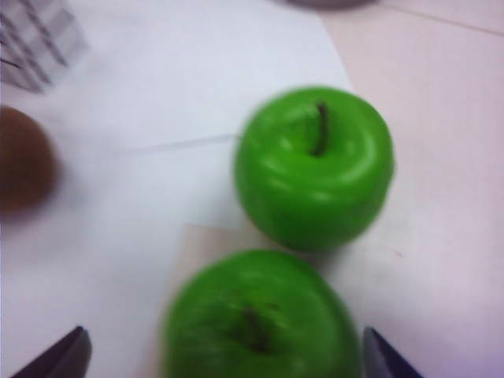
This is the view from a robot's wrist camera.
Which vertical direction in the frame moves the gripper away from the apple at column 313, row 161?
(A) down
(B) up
A
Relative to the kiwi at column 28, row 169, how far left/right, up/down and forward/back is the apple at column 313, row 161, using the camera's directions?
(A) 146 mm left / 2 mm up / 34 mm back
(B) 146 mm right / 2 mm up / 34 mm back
B
